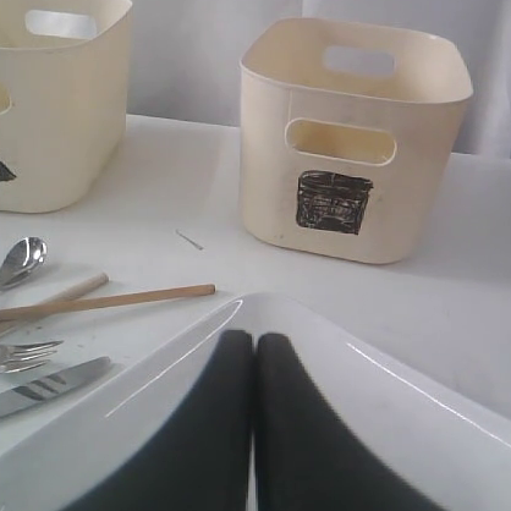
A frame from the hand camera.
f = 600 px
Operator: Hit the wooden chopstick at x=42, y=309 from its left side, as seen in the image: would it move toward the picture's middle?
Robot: yes
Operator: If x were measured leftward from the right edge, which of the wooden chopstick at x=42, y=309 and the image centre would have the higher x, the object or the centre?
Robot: the object
